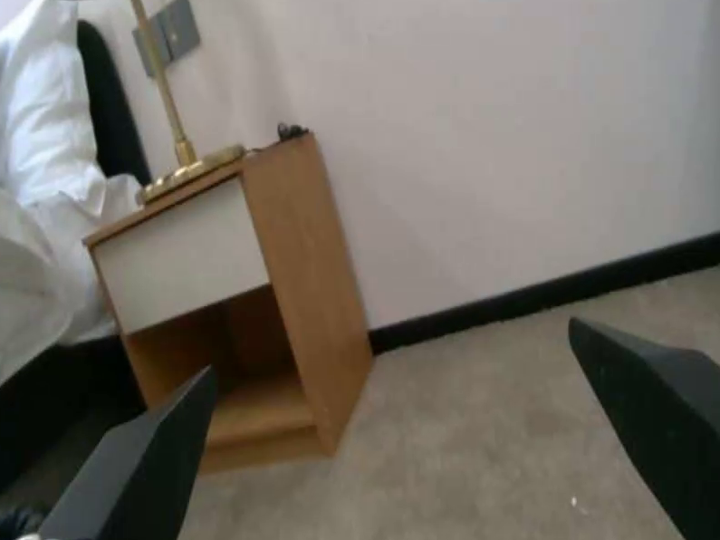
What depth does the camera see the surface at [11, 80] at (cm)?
It's about 98.3 cm away.
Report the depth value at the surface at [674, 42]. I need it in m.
The camera is 0.767 m from the surface at [674, 42].
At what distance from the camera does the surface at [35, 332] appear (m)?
The camera is 0.757 m from the surface at [35, 332].
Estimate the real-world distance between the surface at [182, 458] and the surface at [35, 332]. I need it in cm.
Estimated: 83.1 cm.
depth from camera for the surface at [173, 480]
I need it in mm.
It's about 100 mm away.
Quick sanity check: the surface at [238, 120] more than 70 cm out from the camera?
Yes.
